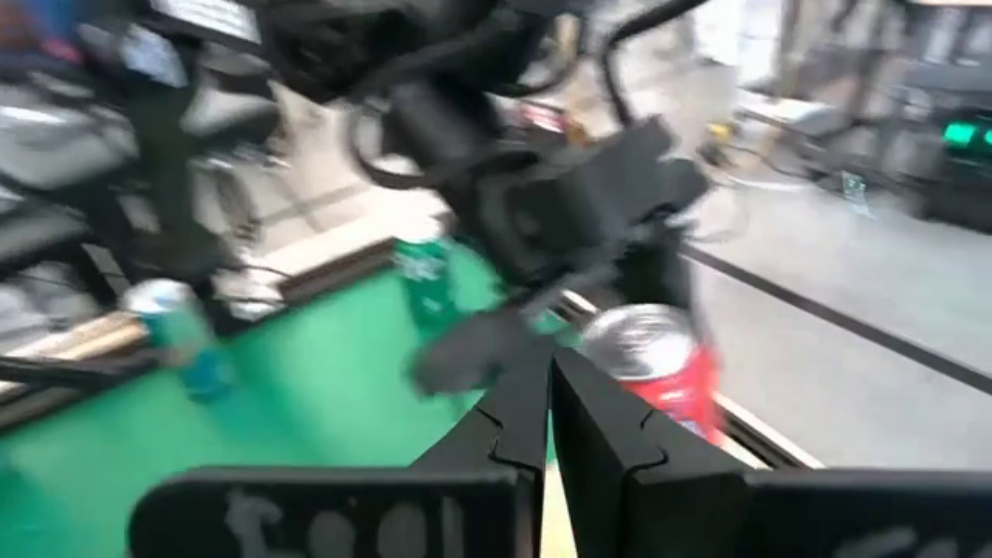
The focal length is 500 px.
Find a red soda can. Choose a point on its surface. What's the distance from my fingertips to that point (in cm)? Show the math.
Where the fingertips would meet: pixel (553, 368), depth ≈ 10.9 cm
Red soda can: pixel (650, 360), depth ≈ 21.5 cm
Ahead = object depth - fingertip depth = 21.5 - 10.9 = 10.6 cm
Right of the fingertips ≈ 5.2 cm
Down from the fingertips ≈ 1.5 cm
Straight-line distance = √(ahead² + right² + down²) = √(10.6² + 5.2² + 1.5²) = 11.9 cm
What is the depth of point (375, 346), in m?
0.628
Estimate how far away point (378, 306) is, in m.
0.696
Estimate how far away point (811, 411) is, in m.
1.428
